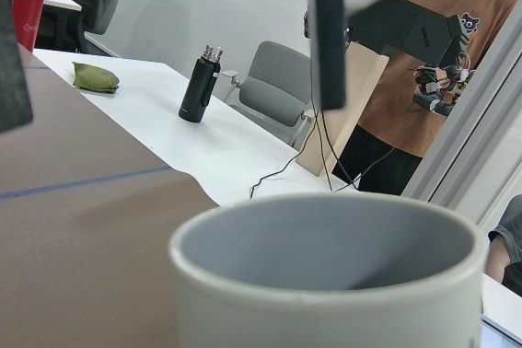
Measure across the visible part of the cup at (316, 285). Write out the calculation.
Real size ≈ 7.7 cm
Opposite edges: (178, 285), (481, 285)
Size in the image = 481 − 178 = 303 px
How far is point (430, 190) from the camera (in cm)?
49.2
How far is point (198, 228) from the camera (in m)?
0.137
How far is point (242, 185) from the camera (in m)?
1.031
